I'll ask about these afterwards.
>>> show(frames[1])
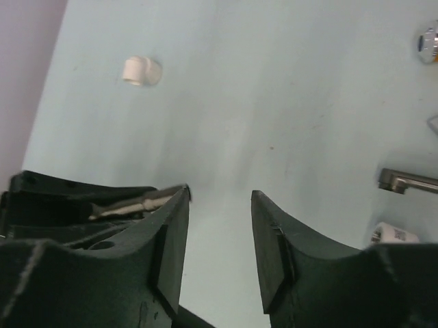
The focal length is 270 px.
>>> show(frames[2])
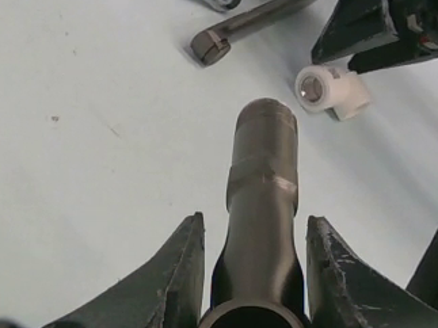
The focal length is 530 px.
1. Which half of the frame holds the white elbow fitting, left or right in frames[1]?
Left
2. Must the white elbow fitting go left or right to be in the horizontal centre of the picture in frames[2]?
Left
